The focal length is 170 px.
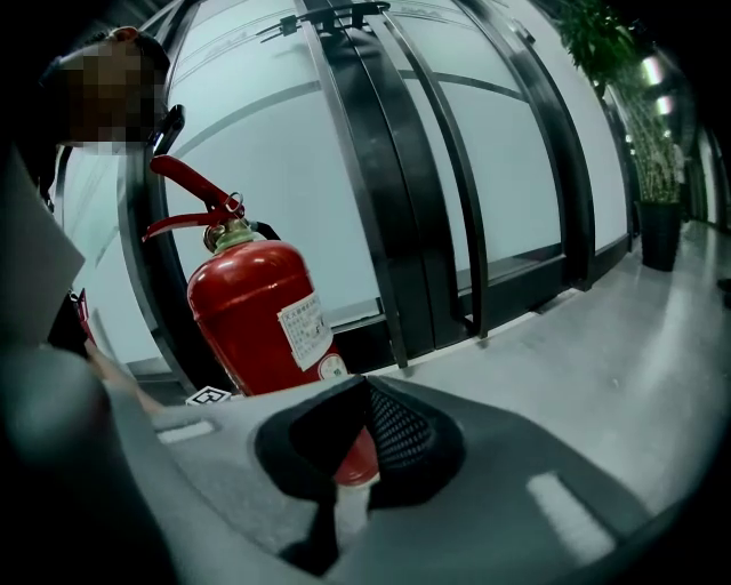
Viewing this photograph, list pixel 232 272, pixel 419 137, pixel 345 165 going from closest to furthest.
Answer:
pixel 232 272 < pixel 345 165 < pixel 419 137

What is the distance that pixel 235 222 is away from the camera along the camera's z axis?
0.143 meters

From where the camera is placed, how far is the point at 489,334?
19.36 inches

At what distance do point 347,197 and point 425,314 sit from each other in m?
0.375

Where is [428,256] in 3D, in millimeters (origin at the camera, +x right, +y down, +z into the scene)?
(162, -94, 430)

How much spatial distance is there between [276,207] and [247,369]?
0.388m

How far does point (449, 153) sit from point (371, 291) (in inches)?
15.48

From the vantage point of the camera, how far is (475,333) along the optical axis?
0.443m

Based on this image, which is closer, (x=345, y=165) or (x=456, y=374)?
(x=345, y=165)

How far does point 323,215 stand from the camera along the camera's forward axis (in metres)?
0.388

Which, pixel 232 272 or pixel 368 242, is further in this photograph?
pixel 368 242

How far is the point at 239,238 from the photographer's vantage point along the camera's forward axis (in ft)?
0.453

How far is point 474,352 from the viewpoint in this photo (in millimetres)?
452

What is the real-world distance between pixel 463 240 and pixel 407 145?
29.0 centimetres

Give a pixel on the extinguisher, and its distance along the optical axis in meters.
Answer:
[252,311], 0.124 meters

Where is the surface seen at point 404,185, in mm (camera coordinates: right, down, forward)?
(94, -263, 378)

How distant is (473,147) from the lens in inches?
14.32

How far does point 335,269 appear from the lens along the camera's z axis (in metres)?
0.427

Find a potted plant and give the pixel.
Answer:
[658,126]
